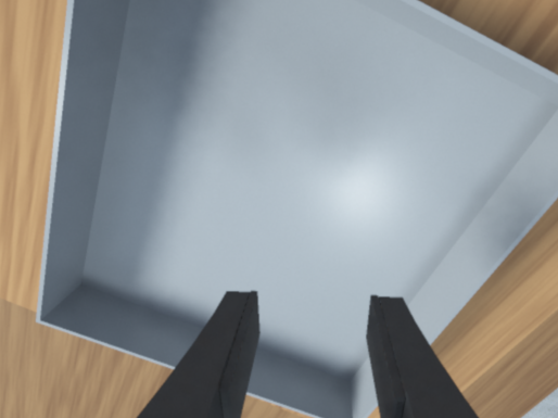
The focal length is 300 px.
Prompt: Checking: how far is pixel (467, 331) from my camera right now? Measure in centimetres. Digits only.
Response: 18.7

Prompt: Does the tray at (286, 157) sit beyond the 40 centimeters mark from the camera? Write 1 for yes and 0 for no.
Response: 0

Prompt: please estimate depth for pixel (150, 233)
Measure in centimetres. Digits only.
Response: 18.3

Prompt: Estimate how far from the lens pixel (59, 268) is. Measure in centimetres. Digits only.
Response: 17.4

